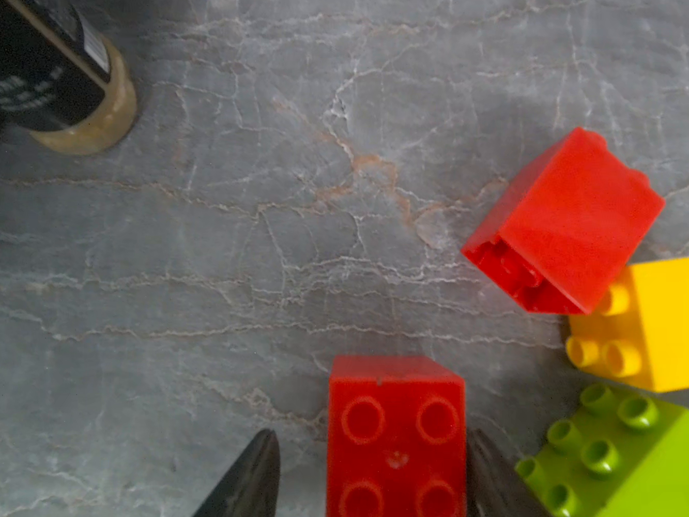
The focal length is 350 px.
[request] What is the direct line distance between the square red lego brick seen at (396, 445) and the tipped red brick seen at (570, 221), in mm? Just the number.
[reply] 71
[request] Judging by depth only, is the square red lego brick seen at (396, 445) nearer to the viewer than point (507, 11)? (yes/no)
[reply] yes
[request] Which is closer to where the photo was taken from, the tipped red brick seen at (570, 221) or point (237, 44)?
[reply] tipped red brick seen at (570, 221)
